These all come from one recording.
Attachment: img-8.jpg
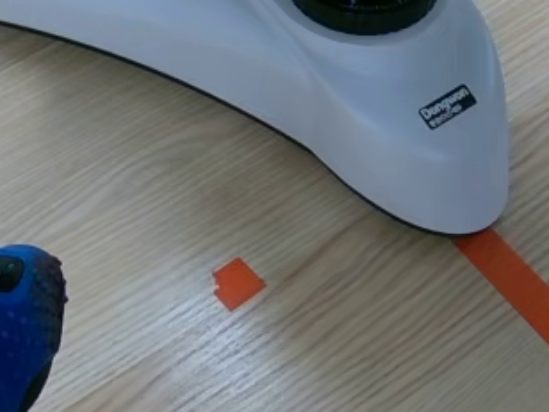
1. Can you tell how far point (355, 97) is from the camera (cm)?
28.1
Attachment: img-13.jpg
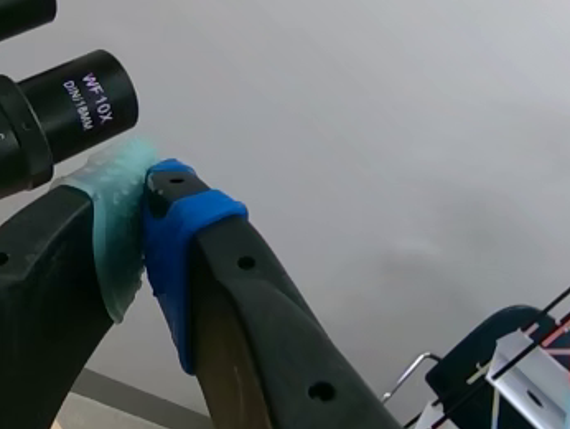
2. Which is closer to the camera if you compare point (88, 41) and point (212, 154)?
point (88, 41)
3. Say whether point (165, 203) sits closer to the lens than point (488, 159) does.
yes
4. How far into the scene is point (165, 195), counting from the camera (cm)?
10.6
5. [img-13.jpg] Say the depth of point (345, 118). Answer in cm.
106.8
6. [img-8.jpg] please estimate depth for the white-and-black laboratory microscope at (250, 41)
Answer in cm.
29.6
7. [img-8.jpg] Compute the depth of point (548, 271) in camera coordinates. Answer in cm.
30.7
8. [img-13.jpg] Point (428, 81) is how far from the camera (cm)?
104.9
